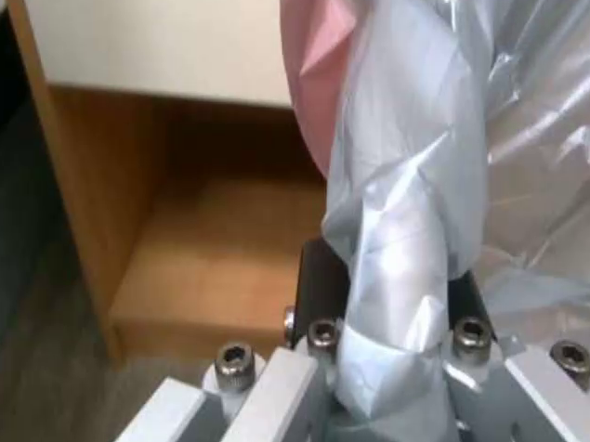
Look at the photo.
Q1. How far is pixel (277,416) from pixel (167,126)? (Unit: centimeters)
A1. Approximately 60.4 cm.

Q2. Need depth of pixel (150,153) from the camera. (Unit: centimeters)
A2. I'd say 58.2 cm.

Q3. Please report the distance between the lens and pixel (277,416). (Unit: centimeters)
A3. Approximately 7.8 cm.

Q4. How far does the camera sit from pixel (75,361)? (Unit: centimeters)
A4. Around 53.9 cm.

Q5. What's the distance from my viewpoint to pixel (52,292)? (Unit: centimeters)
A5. Estimated at 59.0 cm.

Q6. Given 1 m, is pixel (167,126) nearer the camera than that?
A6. Yes.

